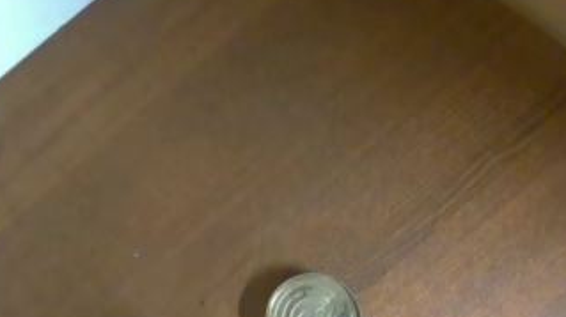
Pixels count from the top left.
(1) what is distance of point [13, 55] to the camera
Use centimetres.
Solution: 59.6 cm.
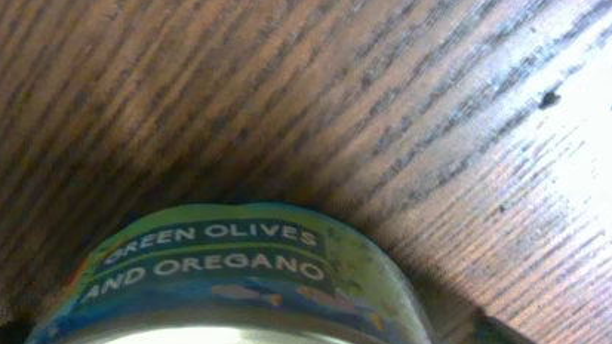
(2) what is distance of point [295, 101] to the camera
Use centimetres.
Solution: 7.8 cm.
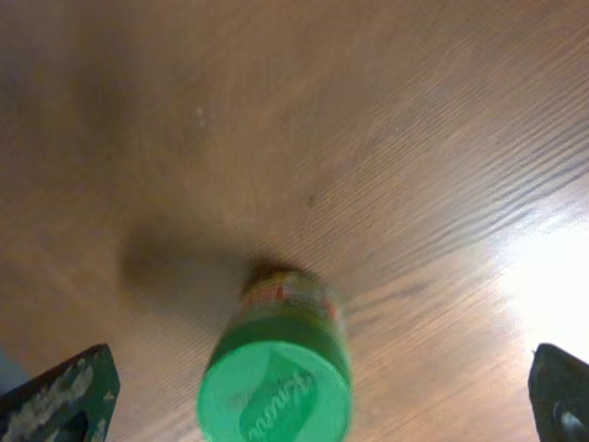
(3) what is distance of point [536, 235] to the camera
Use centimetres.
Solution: 22.7 cm.
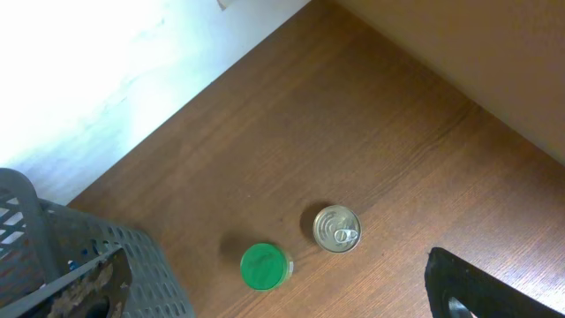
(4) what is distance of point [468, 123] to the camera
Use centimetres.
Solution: 49.6 cm.
